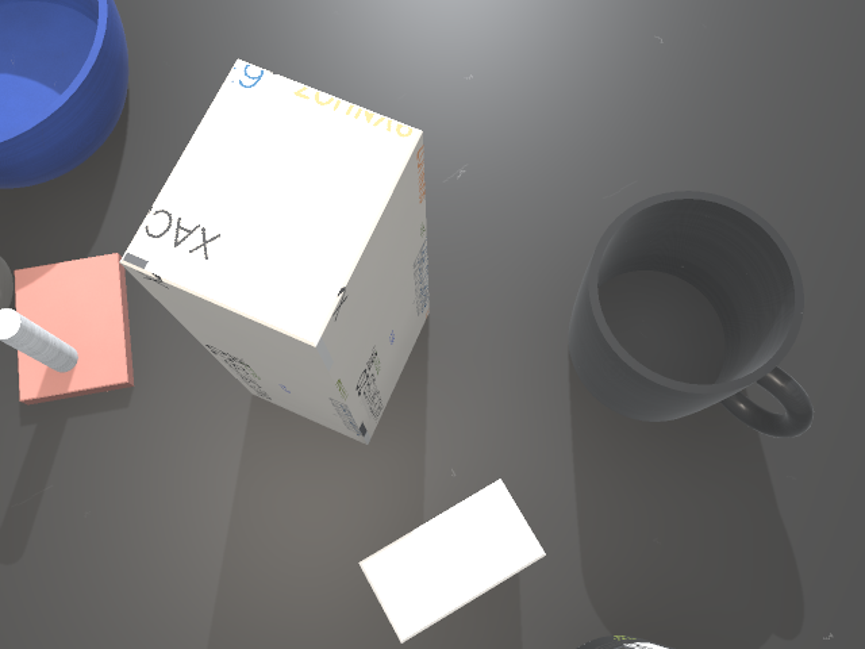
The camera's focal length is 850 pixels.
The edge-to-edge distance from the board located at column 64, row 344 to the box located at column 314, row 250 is 54 millimetres.
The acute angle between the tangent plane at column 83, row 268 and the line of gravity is 90 degrees.
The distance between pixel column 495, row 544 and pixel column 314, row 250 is 113 millimetres.
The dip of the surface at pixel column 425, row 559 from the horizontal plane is 0 degrees.
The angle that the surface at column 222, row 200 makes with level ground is 0 degrees.
